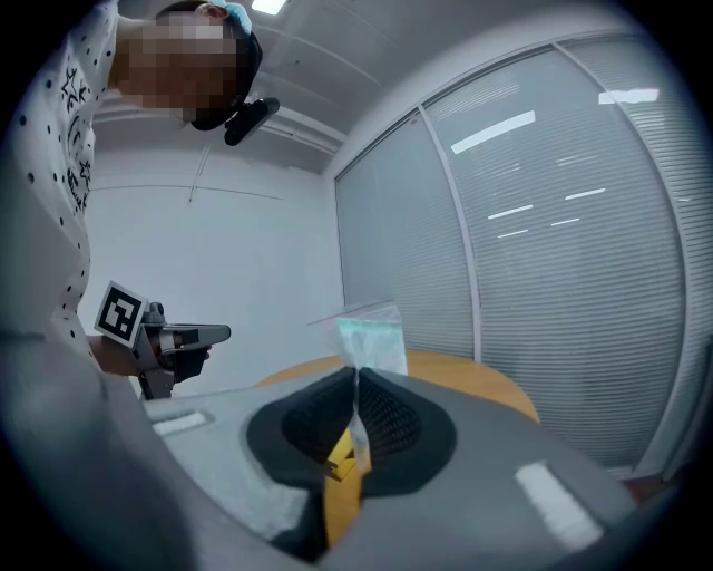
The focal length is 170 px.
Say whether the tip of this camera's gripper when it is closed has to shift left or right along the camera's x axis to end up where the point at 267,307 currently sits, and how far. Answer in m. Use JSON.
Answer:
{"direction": "left", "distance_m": 0.770}

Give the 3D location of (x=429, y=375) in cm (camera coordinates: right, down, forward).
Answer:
(28.2, 36.2, 59.0)

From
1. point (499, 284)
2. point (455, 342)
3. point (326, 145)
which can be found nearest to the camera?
point (499, 284)

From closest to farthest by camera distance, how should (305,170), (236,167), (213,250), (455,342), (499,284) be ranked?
(499,284)
(455,342)
(213,250)
(236,167)
(305,170)

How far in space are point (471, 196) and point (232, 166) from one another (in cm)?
210.5

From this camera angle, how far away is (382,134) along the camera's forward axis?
1150 mm

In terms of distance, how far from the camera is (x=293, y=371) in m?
0.778

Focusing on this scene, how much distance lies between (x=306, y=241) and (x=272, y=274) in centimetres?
50.2

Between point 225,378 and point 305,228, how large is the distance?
5.167ft

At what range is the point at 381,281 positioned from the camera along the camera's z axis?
124.4cm

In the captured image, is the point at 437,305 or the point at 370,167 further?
the point at 370,167

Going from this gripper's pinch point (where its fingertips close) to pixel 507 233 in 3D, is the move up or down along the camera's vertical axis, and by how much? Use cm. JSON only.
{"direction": "up", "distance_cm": 28.8}

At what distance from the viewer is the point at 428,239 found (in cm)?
95.0

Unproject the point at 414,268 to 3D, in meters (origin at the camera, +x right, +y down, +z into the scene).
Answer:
(0.357, -0.099, 1.027)

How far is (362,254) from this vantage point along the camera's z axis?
1.395 meters

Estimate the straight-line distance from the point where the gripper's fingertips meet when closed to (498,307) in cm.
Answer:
87.7

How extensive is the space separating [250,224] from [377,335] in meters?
1.695

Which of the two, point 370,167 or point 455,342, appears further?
point 370,167

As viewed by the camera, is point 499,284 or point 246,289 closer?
point 499,284

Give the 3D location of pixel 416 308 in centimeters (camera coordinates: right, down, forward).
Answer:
(36.4, 15.4, 102.3)

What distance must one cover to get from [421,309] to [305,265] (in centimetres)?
115.4

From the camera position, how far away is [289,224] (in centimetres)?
158.4

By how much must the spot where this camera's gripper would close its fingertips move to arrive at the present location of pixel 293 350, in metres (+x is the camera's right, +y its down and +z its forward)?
(-0.573, 0.547, 1.293)

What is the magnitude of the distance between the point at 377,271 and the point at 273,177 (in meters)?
1.525

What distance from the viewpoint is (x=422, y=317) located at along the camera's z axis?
98.6cm

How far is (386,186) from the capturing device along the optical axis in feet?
3.872

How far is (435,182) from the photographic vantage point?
884mm
